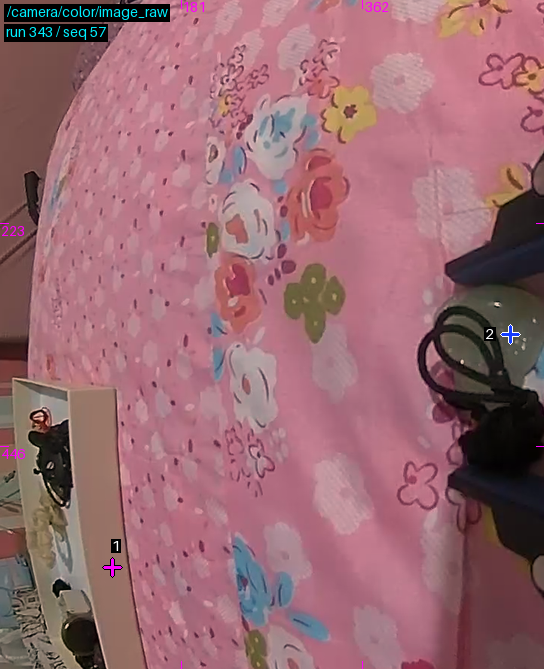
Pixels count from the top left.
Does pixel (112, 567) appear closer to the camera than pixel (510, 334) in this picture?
no
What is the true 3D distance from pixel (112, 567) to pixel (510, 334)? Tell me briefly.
I get 30 centimetres.
